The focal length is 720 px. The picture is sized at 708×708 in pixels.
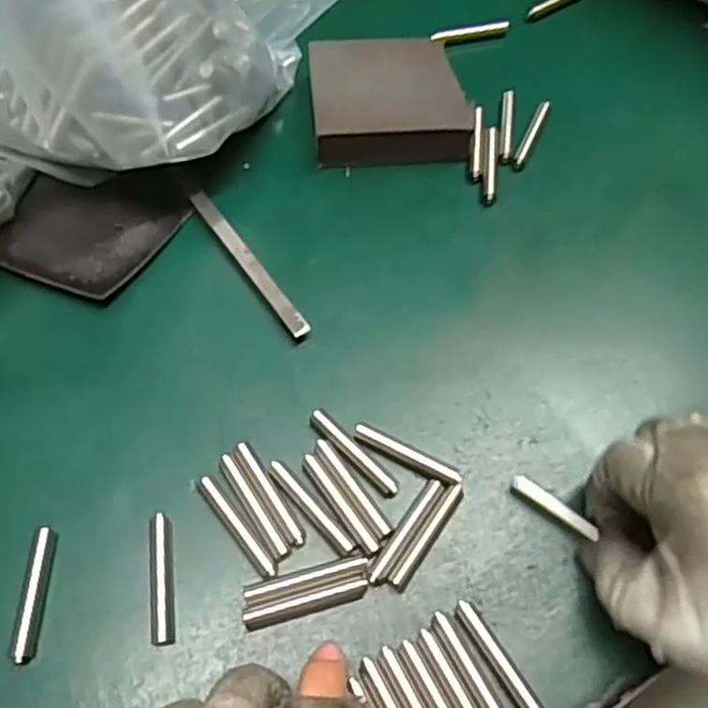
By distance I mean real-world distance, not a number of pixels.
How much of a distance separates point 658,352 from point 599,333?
2.8cm

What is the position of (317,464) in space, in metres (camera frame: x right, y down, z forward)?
(-0.015, 0.046, 0.301)

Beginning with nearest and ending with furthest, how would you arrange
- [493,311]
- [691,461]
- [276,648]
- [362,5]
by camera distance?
[691,461], [276,648], [493,311], [362,5]

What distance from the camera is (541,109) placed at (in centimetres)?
40.3

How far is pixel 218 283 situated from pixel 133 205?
2.52 inches

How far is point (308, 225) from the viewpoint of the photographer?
0.366 m

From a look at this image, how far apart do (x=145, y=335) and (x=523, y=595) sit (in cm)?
20.1

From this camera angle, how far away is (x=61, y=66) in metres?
0.287

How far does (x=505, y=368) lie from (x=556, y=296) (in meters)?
0.048

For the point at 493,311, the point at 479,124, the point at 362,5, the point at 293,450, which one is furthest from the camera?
the point at 362,5

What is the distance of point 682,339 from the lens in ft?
1.112

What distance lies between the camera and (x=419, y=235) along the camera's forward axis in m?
0.364

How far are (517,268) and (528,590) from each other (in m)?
0.153

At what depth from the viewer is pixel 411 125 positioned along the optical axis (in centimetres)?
37.4

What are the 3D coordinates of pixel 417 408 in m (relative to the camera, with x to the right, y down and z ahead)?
(0.028, 0.024, 0.319)

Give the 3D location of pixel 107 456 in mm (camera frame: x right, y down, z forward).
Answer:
(-106, 44, 312)

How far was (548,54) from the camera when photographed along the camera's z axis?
43.2 cm

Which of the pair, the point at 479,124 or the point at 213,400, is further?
the point at 479,124

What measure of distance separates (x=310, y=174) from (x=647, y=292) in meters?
0.182

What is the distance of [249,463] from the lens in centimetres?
30.0

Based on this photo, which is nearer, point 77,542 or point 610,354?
point 77,542

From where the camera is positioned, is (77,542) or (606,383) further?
(606,383)

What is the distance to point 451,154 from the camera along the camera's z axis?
38.4cm
